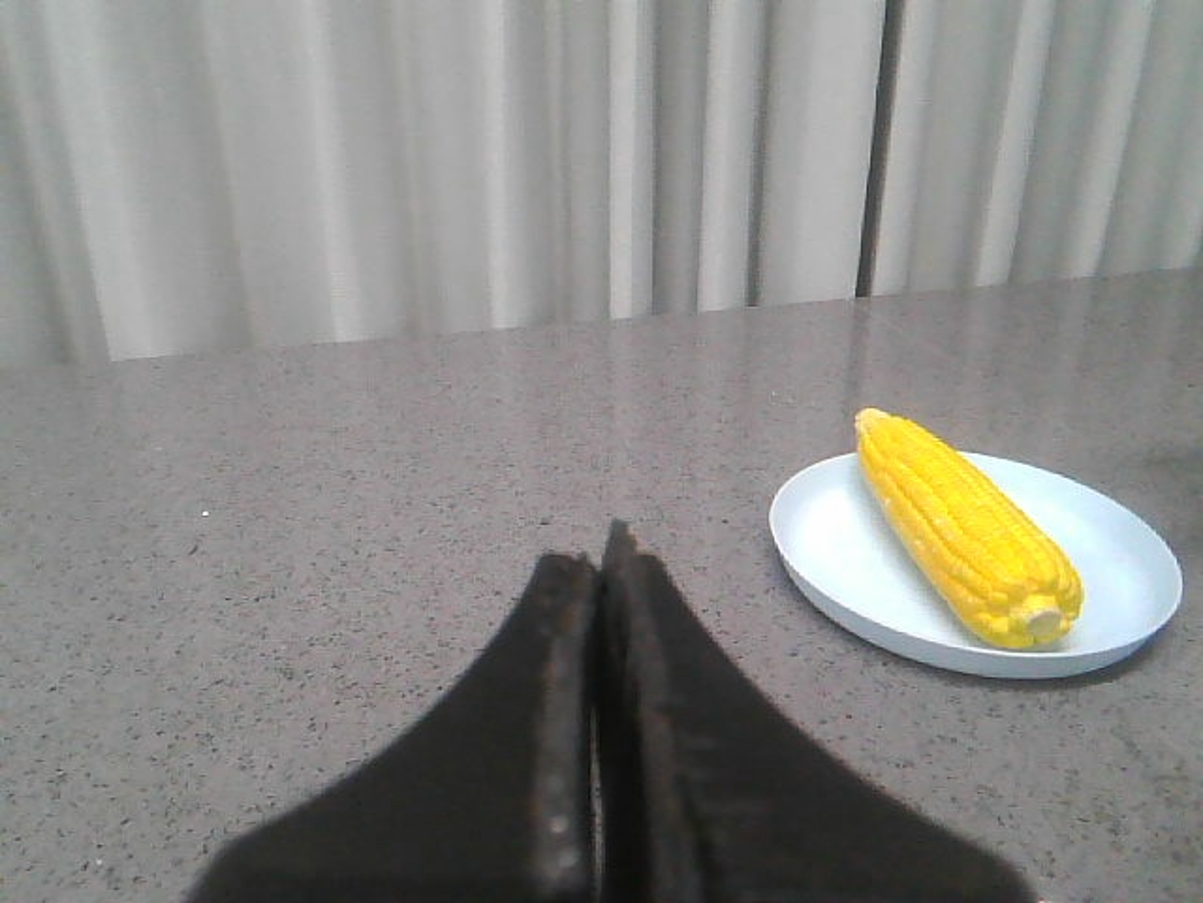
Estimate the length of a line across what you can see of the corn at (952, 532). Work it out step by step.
Actual size ~ 5.2 cm
Opposite edges: (919, 566), (997, 487)
Apparent size = sqrt((997 - 919)**2 + (566 - 487)**2) = 111 px
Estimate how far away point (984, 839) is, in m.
0.310
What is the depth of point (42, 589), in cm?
45.2
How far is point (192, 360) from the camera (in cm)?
74.7
